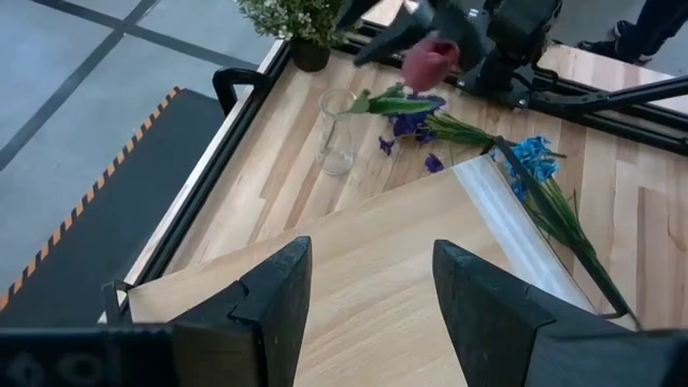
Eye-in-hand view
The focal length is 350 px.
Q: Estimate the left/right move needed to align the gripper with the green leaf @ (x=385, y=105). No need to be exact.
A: 3 cm to the right
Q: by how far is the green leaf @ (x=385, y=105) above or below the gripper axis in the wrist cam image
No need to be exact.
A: 2 cm up
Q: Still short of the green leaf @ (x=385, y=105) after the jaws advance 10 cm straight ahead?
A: yes
